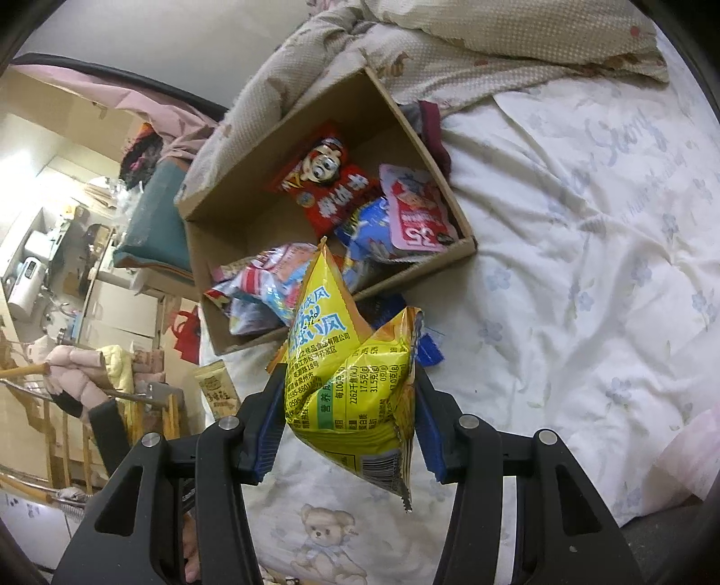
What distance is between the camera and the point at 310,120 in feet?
0.754

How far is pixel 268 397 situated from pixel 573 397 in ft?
0.662

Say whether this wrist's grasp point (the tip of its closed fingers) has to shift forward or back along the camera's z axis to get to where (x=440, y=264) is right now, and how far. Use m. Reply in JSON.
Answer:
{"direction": "forward", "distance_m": 0.080}

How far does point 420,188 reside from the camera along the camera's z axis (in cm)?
24.8

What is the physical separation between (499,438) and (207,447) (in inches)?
3.27

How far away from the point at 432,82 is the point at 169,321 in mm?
2581

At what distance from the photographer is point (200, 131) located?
2.785 ft

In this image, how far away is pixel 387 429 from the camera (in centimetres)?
8.6

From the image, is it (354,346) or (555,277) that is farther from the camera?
(555,277)

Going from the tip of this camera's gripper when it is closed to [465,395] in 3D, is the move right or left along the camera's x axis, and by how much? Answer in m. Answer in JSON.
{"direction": "right", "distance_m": 0.094}

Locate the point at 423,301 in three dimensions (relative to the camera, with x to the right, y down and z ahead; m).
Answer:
(0.069, 0.002, 0.252)

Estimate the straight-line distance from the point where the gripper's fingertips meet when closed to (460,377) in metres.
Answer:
0.125

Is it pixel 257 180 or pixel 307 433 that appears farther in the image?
pixel 257 180

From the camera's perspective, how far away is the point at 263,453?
70 mm

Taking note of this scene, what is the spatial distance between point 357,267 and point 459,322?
0.328 feet

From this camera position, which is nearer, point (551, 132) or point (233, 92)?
point (551, 132)

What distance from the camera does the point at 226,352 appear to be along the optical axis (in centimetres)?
27.5

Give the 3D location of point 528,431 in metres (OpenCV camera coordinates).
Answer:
(0.133, 0.098, 0.157)

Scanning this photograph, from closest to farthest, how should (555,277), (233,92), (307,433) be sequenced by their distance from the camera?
(307,433), (555,277), (233,92)

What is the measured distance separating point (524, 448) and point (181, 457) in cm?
10.4

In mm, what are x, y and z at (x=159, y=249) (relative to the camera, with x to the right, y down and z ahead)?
(-464, -122, 559)

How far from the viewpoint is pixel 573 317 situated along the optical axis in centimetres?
15.3

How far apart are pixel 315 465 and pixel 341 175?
30.2 centimetres

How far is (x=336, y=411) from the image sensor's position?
0.280 ft

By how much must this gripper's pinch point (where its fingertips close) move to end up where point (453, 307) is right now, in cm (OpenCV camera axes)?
(9.1, -3.0, 10.3)

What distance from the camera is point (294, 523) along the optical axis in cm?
24.5

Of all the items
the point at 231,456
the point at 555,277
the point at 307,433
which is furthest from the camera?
the point at 555,277
